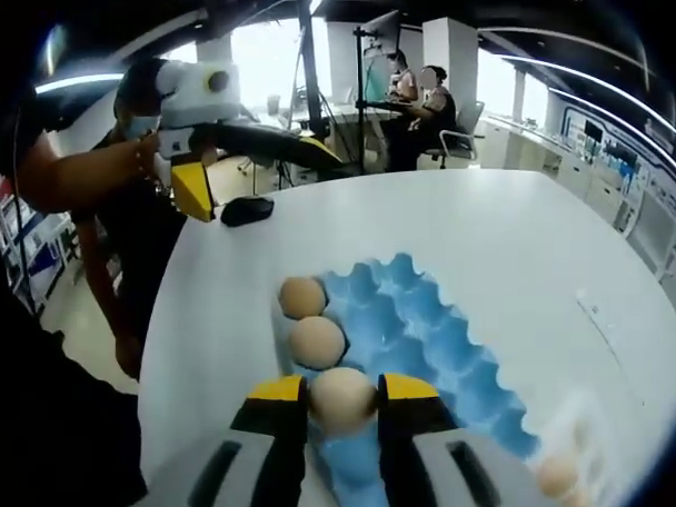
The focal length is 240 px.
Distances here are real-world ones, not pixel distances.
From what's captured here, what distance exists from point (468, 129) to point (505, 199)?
5.447ft

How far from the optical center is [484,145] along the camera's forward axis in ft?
8.062

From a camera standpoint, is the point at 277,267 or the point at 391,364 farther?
the point at 277,267

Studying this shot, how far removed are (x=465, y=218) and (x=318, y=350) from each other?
338mm

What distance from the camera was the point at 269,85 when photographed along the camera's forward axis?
295.1cm

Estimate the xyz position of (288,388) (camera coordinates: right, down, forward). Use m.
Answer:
(-0.021, 0.057, 0.086)

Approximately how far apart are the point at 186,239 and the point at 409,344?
0.403 metres

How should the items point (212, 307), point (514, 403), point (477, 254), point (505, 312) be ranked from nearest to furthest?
point (514, 403) → point (505, 312) → point (212, 307) → point (477, 254)

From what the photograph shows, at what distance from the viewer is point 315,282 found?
0.203m

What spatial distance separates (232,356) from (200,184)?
0.521 feet

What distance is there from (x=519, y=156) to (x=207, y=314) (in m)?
3.511

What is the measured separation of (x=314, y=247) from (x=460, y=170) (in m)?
0.488

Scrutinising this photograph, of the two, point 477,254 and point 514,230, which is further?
point 514,230

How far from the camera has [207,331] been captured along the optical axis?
217mm

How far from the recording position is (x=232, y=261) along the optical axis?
30.5 cm

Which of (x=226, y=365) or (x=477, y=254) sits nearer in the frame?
(x=226, y=365)

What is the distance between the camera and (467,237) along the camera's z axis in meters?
0.318

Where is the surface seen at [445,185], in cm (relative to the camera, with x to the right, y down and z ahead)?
(23.8, -15.6, 46.8)

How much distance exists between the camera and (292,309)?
0.622 ft

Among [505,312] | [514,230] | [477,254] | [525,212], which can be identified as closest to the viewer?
[505,312]

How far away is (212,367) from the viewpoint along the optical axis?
0.184 m

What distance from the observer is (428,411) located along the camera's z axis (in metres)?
0.065

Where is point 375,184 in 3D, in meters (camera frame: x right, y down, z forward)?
(0.077, -0.146, 0.472)
